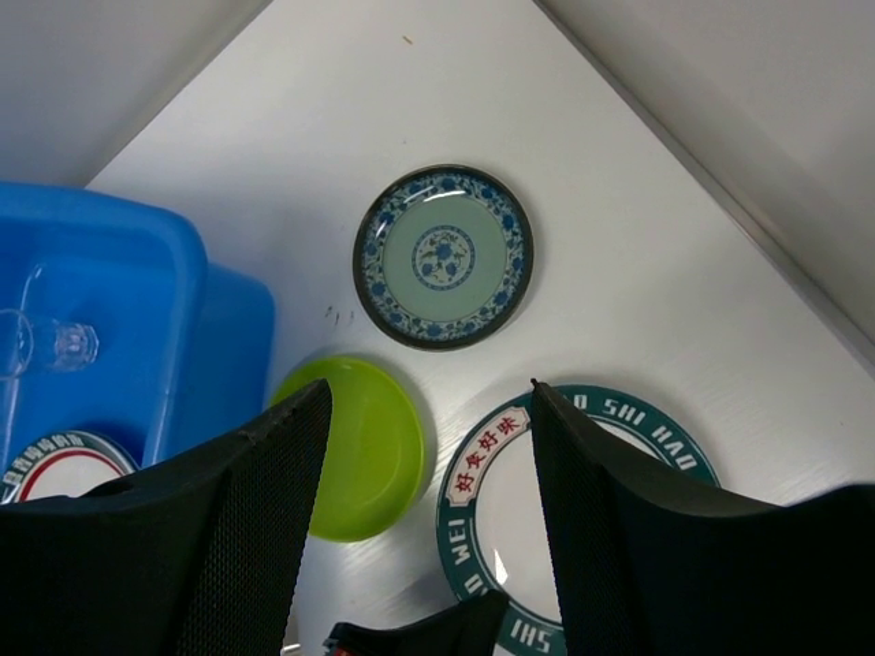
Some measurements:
width of the rimmed plate seen at 445,256: 15cm.
the cup z distance from camera: 52cm.
